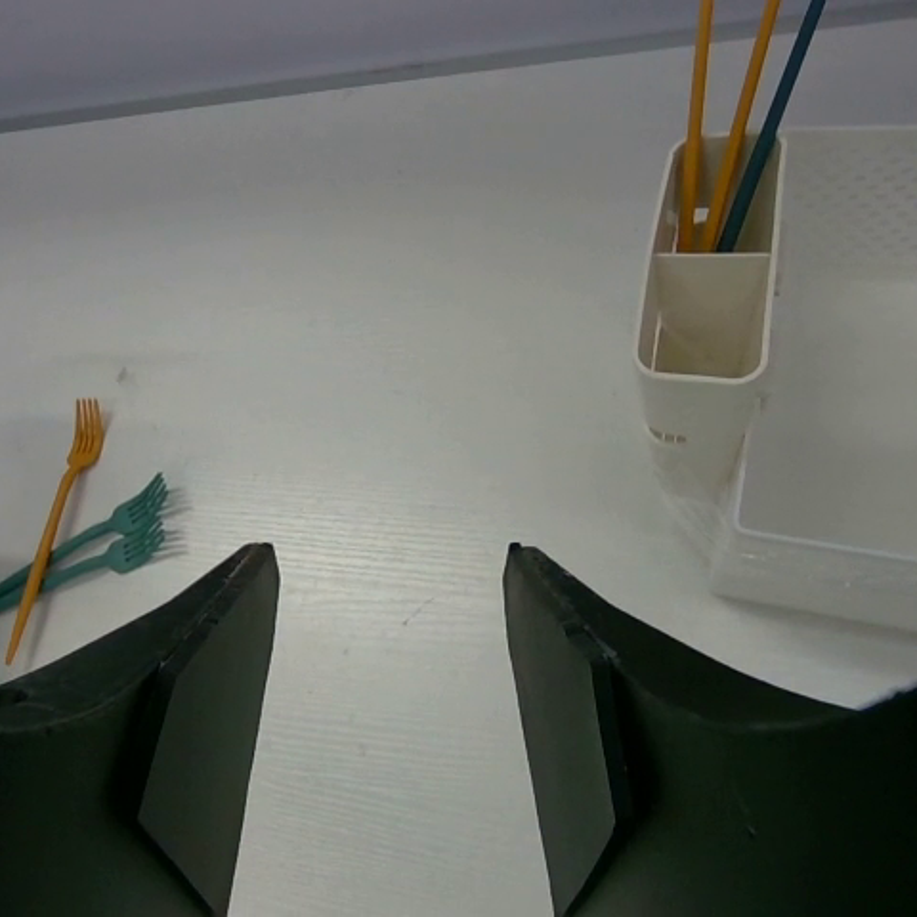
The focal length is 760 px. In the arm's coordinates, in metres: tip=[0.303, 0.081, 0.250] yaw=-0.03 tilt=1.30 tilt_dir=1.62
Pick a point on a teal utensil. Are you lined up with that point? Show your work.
Teal utensil: pixel (136, 549)
Going straight down, the gripper lands at: (529, 707)
Error right in the picture ≈ -0.234 m
Error up in the picture ≈ 0.099 m
Picture right, in the arm's axes = (cos(yaw), sin(yaw)) = (cos(-0.03), sin(-0.03)) = (1.000, -0.030)
Picture up, in the arm's axes = (-sin(yaw), cos(yaw)) = (0.030, 1.000)
Move = error right × picture right + error up × picture up = -0.234 × (1.000, -0.030) + 0.099 × (0.030, 1.000) = (-0.231, 0.106) m
Goal = tip + move = (0.303, 0.081) + (-0.231, 0.106) = (0.072, 0.187) m
Length of the move = √((-0.231)² + 0.106²) = 0.254 m
Lined up (within 0.02 m)? 0.254 ≥ 0.02, so no
